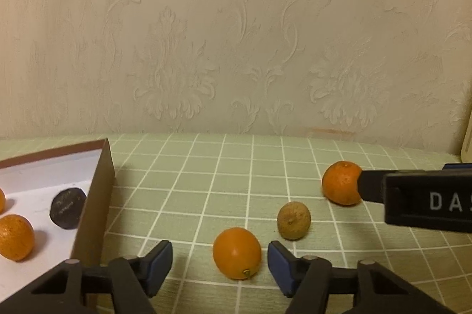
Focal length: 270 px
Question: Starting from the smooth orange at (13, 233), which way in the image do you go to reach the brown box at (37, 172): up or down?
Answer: up

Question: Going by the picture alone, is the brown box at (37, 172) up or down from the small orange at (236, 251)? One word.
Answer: up

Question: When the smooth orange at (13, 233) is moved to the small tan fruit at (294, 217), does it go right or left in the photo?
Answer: right

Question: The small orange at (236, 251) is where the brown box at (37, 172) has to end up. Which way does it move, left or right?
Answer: right

